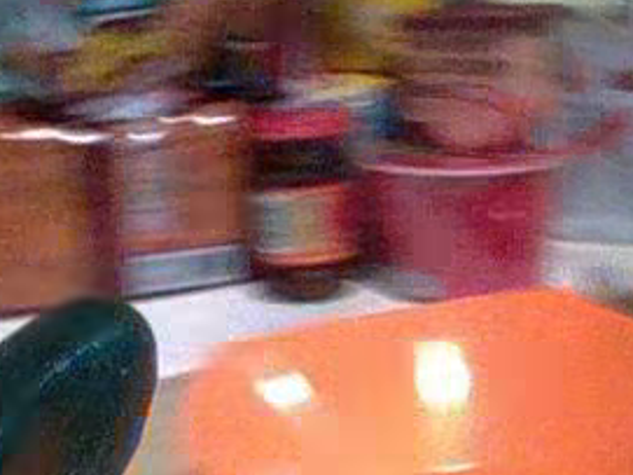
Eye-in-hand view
[INFO] measured depth of the spot at pixel (330, 398): 35 cm
[INFO] straight-line distance the spot at pixel (178, 298) to the spot at pixel (68, 47): 16 cm
[INFO] the spot at pixel (143, 125) range from camera: 54 cm
[INFO] depth of the spot at pixel (68, 47): 53 cm
[INFO] the spot at pixel (223, 66) observed depth: 56 cm
[INFO] depth to the spot at pixel (22, 29): 53 cm
